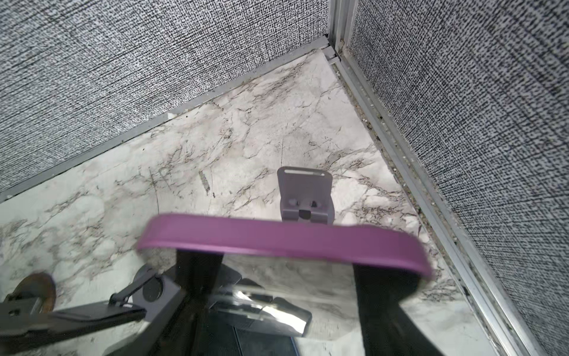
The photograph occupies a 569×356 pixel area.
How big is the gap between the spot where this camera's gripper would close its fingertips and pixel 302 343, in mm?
241

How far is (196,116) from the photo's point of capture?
0.398 metres

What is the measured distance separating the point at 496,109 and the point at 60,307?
0.671 metres

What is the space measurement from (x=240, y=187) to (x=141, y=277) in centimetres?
19.1

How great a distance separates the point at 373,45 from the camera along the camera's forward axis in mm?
347

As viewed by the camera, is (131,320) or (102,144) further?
(102,144)

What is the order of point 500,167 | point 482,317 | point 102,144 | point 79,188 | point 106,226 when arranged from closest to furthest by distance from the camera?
point 500,167, point 482,317, point 106,226, point 79,188, point 102,144

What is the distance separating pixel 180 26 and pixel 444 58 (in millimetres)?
374

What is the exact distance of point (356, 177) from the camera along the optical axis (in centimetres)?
31.0

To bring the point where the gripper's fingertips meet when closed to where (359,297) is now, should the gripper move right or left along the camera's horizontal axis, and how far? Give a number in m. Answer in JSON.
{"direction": "right", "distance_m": 0.028}

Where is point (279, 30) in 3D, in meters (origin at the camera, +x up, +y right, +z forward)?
(0.247, 0.005, 0.377)

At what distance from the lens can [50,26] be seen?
10.48 inches

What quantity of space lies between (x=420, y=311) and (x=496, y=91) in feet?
0.819

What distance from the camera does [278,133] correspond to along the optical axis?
0.355 metres

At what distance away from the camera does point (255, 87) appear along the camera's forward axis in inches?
15.40

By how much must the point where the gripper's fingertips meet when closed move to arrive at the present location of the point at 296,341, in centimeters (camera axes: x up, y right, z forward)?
(-16.4, 2.8, 17.3)

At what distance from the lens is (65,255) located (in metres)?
0.364

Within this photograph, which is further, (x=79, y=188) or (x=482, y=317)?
(x=79, y=188)

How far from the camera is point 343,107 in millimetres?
346

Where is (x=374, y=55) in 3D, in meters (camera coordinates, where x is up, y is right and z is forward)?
(0.192, 0.176, 0.355)

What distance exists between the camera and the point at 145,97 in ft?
1.305

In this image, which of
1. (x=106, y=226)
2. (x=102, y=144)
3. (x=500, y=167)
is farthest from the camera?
(x=102, y=144)

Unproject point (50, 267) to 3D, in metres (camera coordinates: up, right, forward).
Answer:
(-0.166, -0.412, 0.363)

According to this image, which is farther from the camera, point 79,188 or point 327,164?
point 79,188

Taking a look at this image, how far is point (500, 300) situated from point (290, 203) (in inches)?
11.49

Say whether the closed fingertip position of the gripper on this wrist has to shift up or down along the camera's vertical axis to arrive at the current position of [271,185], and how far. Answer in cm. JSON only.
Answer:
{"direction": "up", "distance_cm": 2.8}

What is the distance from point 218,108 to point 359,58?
0.301 meters
